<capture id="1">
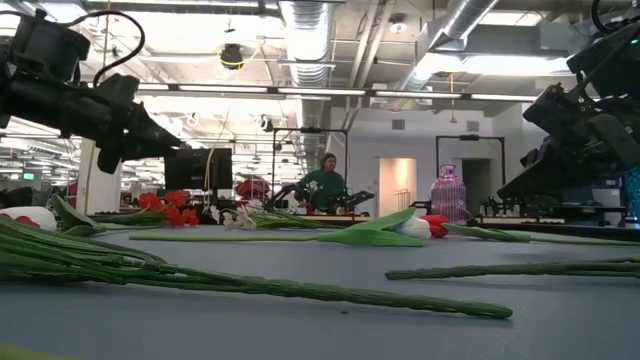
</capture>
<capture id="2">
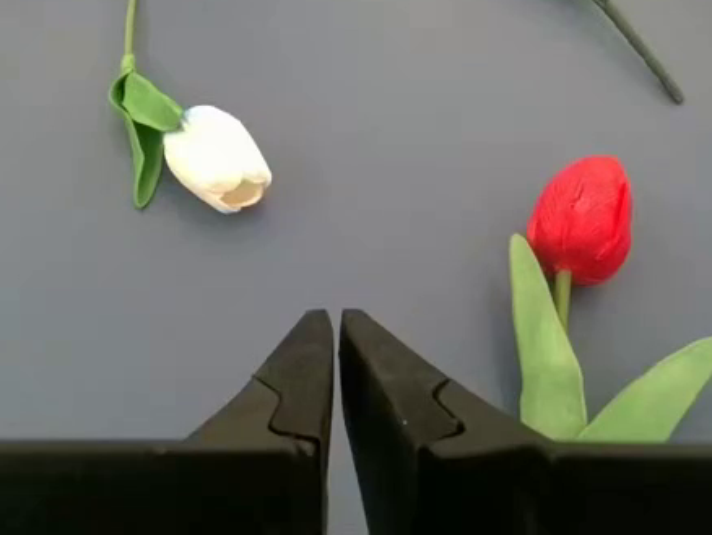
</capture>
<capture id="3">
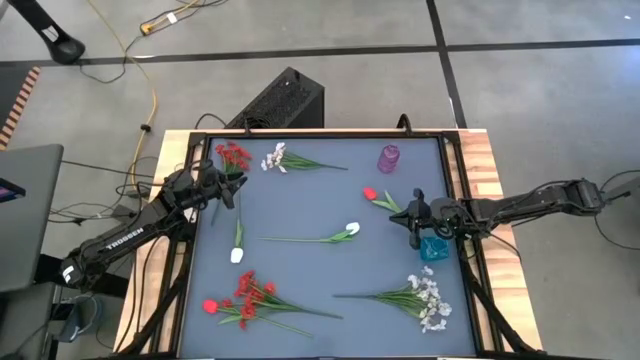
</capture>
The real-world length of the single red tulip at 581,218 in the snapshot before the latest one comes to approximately 1.7 in.
